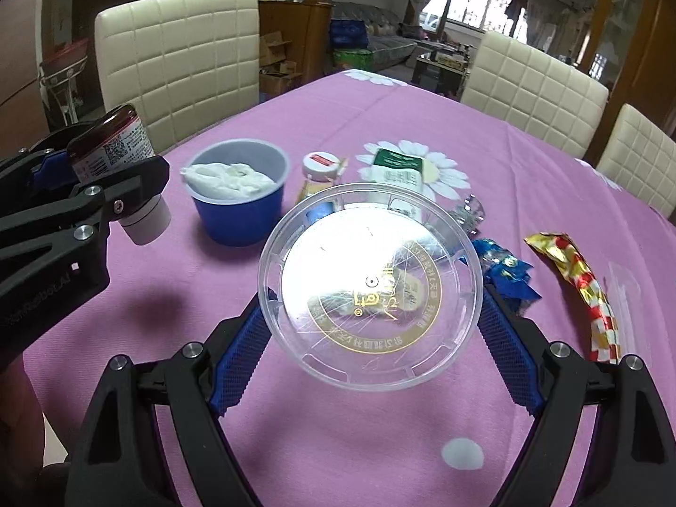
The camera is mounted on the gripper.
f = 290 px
Question: If a person has spotted the white cap near column 320, row 165, is looking leftward in the picture the right advice for finding the white tissue near column 218, row 180?
Answer: yes

Question: Suppose a fan blew on the white tissue near column 218, row 180 from the side that faces the centre of the picture. Which way would it get pushed, right or left?
Answer: left

Question: Cutting a taut straight cable from the camera to each object, which object, the white tissue near column 218, row 180 or the white cap near column 320, row 165, gets the longer cable?
Answer: the white cap

